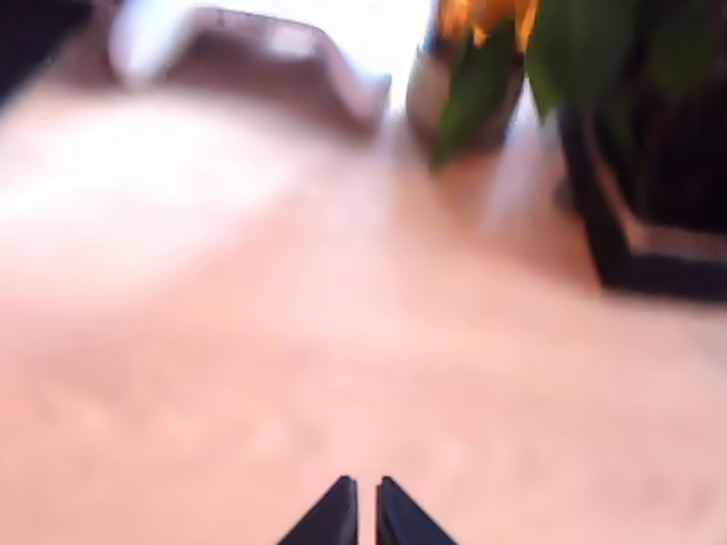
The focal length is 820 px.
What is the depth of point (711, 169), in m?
0.416
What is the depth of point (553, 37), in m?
0.312
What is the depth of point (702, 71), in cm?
33.1
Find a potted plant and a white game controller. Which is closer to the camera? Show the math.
Potted plant: at (726, 44), depth ≈ 35.7 cm
White game controller: at (178, 2), depth ≈ 44.6 cm
Compare the depths: 35.7 < 44.6
Answer: potted plant
